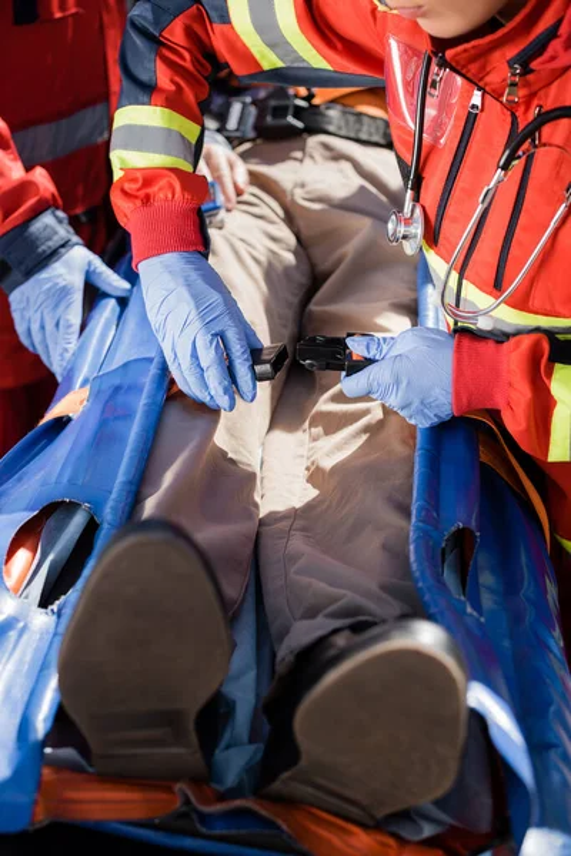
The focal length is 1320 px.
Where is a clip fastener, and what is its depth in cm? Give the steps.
Position in the image: (330, 354)
Opposite edges: (296, 348), (373, 361)
Size in the image = sqrt((373 - 296)^2 + (361 - 348)^2) = 78 px
Physical size ≈ 9.0 cm
Depth = focal length * physical size / size in the image = 1320 * 9.0 / 78 = 152.3 cm
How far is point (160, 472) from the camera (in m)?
1.40
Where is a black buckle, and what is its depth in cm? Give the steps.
Position in the image: (264, 117)
Opposite edges: (221, 121), (306, 109)
Size in the image = sqrt((306 - 221)^2 + (121 - 109)^2) = 86 px
Physical size ≈ 12.7 cm
Depth = focal length * physical size / size in the image = 1320 * 12.7 / 86 = 194.9 cm
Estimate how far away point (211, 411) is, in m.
1.49
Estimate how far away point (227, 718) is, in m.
1.28
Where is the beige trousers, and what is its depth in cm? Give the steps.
Position in the image: (303, 418)
Opposite edges: (286, 662), (316, 136)
Size in the image = sqrt((316 - 286)^2 + (662 - 136)^2) = 527 px
Physical size ≈ 60.9 cm
Depth = focal length * physical size / size in the image = 1320 * 60.9 / 527 = 152.5 cm
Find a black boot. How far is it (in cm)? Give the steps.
Position in the image: (144, 655)
Opposite edges: (136, 775), (156, 524)
Size in the image = sqrt((156 - 136)^2 + (775 - 524)^2) = 252 px
Physical size ≈ 21.9 cm
Depth = focal length * physical size / size in the image = 1320 * 21.9 / 252 = 114.7 cm
